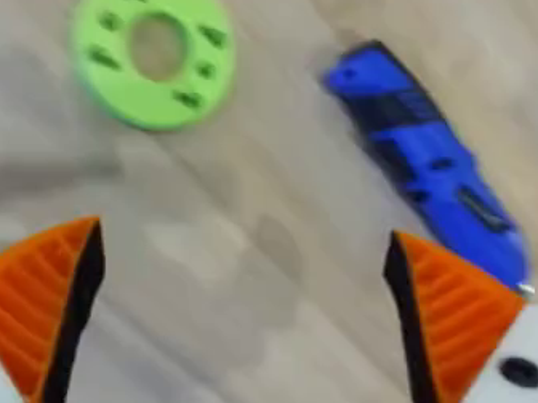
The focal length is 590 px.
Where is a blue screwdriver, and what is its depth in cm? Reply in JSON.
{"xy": [429, 189], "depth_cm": 37.8}
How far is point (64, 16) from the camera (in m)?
0.323
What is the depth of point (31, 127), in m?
0.323
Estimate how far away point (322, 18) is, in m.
0.379
